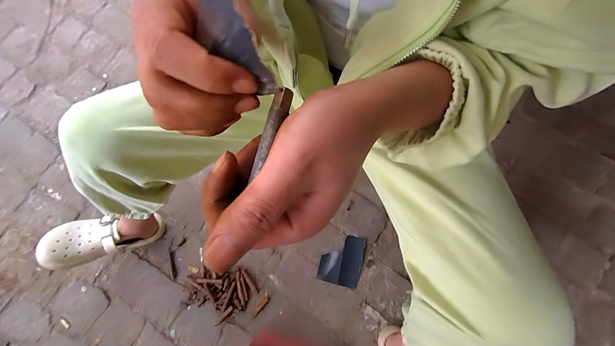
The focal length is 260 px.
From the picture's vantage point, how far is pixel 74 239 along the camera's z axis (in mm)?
599

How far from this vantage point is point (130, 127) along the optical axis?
33.4 centimetres

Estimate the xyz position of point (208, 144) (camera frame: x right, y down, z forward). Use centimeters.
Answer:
(-16.9, -4.9, 43.9)

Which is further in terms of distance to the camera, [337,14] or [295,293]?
[295,293]

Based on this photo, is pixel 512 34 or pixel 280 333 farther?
pixel 280 333

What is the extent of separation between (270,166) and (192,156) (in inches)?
13.95

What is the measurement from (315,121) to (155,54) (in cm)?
7.8

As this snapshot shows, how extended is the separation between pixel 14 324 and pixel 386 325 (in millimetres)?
1002

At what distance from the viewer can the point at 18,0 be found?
0.930 metres

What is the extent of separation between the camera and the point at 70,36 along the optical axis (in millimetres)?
893

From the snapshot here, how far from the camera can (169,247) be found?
74.1cm

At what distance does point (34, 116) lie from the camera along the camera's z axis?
32.52 inches

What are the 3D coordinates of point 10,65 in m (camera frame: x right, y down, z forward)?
(-0.997, -0.363, 0.869)

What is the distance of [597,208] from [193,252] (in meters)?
1.208

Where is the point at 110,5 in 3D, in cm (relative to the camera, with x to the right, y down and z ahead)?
(-70.3, -59.8, 92.2)

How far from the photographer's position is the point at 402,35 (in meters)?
0.197

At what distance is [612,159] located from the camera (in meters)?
0.793

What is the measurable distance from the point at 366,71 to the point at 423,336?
16.48 inches

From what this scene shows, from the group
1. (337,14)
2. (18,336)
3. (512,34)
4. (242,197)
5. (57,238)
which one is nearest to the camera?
(242,197)

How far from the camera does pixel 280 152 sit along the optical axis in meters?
0.122

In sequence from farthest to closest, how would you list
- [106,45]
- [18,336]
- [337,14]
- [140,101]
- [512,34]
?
1. [106,45]
2. [18,336]
3. [140,101]
4. [337,14]
5. [512,34]

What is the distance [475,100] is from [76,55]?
119.5 cm

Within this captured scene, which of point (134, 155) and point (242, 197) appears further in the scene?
point (134, 155)
